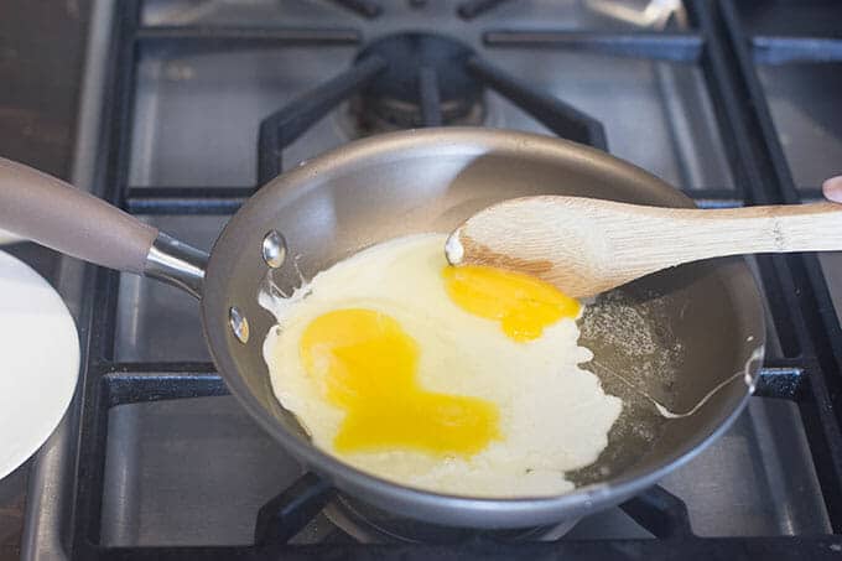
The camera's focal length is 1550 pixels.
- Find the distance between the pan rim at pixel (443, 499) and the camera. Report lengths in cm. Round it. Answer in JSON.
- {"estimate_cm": 56}
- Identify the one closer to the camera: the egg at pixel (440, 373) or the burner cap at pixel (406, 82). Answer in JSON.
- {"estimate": "egg"}
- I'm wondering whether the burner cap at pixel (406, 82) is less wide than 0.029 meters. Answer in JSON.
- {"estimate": false}
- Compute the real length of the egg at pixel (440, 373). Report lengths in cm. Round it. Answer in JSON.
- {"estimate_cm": 16}
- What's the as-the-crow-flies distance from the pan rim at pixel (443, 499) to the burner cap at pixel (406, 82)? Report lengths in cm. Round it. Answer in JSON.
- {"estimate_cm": 33}
